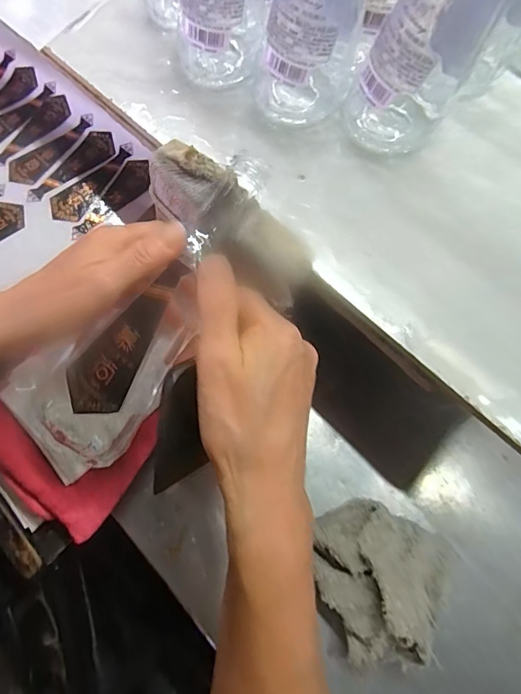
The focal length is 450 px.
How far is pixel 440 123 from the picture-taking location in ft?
1.06

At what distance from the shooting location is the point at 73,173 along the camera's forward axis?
0.41 m

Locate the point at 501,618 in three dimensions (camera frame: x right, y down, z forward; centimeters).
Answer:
(15.0, 16.3, 39.4)

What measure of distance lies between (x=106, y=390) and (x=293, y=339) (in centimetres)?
10.9

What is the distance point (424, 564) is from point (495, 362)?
0.480 feet

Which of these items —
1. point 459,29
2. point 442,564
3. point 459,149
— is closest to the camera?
point 459,29

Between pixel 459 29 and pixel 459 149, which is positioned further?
pixel 459 149

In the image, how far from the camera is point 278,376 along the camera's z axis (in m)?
0.24

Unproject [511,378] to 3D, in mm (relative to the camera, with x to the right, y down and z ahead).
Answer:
(139, 7, 303)

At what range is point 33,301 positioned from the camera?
0.780ft

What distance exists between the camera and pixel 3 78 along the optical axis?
412 millimetres

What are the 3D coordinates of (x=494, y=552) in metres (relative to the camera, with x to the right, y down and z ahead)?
(0.155, 0.128, 0.403)

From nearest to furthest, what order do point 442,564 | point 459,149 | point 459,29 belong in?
point 459,29 → point 459,149 → point 442,564

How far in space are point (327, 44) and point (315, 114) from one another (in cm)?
7.3

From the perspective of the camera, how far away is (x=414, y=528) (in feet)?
1.26

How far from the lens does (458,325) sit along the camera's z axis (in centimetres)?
30.8

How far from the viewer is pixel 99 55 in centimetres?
31.1

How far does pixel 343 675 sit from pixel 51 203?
16.58 inches

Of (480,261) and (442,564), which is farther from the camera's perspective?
(442,564)

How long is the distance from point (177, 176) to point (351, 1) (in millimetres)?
168

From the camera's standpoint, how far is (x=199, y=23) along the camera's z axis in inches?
10.19

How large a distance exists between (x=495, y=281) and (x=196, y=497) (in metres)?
0.26

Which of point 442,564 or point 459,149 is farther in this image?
point 442,564
